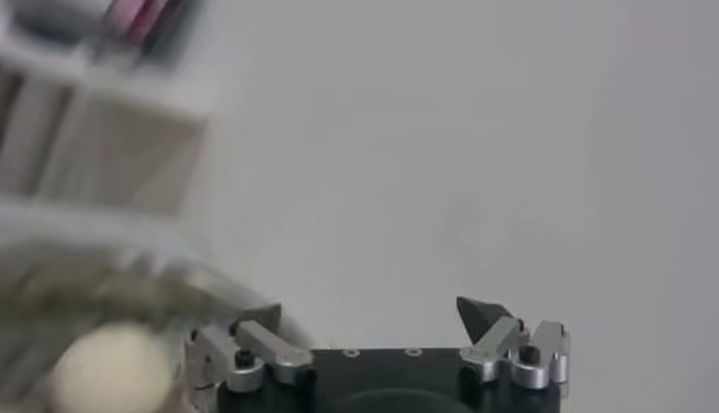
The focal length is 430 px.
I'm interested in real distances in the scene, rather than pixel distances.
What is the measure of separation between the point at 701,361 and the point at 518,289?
6.48 inches

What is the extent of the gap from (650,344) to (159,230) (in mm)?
768

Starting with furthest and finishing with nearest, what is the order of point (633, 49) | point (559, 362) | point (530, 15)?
point (530, 15), point (633, 49), point (559, 362)

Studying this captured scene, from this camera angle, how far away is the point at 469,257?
0.52 m

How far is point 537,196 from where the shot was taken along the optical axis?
481 millimetres

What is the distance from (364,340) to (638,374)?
12.35 inches

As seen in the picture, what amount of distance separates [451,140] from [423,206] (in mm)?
91

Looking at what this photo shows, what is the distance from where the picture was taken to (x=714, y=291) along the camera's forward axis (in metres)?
0.38

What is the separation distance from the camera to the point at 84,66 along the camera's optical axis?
28.57 inches

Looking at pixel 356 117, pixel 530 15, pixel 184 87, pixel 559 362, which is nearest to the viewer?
pixel 559 362

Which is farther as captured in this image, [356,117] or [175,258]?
[175,258]

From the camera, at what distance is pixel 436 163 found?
22.03 inches

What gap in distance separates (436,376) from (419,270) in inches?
15.94

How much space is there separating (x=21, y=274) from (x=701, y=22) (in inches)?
23.96

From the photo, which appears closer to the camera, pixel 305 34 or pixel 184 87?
pixel 305 34

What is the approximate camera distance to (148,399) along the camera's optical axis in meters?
0.31

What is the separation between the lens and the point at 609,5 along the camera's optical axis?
1.522 ft

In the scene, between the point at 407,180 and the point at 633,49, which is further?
the point at 407,180

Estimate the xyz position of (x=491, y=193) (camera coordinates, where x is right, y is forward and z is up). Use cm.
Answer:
(15.5, 51.1, 1.5)

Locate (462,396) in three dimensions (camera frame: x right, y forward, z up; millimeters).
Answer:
(35, 146, -64)

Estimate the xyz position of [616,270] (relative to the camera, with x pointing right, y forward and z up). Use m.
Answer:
(0.252, 0.426, -0.063)

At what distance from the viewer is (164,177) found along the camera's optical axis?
94.1 cm

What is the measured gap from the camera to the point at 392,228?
0.58 meters
